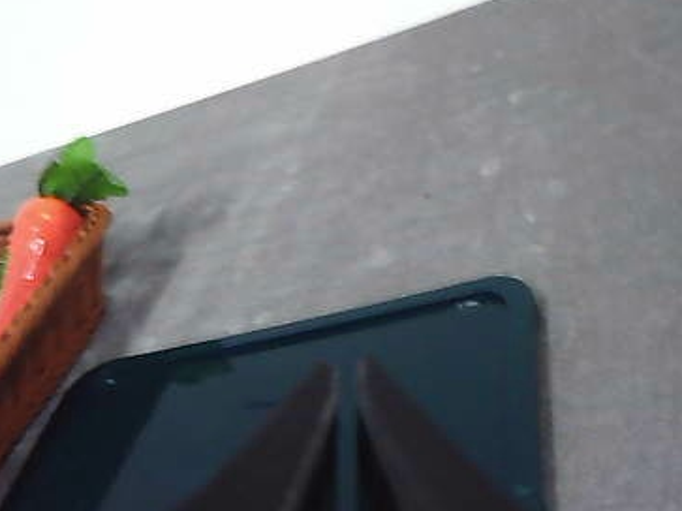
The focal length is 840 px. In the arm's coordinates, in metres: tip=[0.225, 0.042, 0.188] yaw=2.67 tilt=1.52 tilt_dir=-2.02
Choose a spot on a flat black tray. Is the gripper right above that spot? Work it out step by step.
Flat black tray: pixel (211, 433)
Where the gripper would land: below the picture
Gap right in the picture ≈ -0.143 m
Gap up in the picture ≈ 0.219 m
Picture right, in the arm's axes = (cos(yaw), sin(yaw)) = (cos(2.67), sin(2.67)) = (-0.891, 0.454)
Picture up, in the arm's axes = (-sin(yaw), cos(yaw)) = (-0.454, -0.891)
Move = gap right × picture right + gap up × picture up = -0.143 × (-0.891, 0.454) + 0.219 × (-0.454, -0.891) = (0.028, -0.260) m
Goal = tip + move = (0.225, 0.042) + (0.028, -0.260) = (0.253, -0.218) m
Length of the move = √(0.028² + (-0.260)²) = 0.262 m
Lined up (within 0.02 m)? 0.262 ≥ 0.02, so no
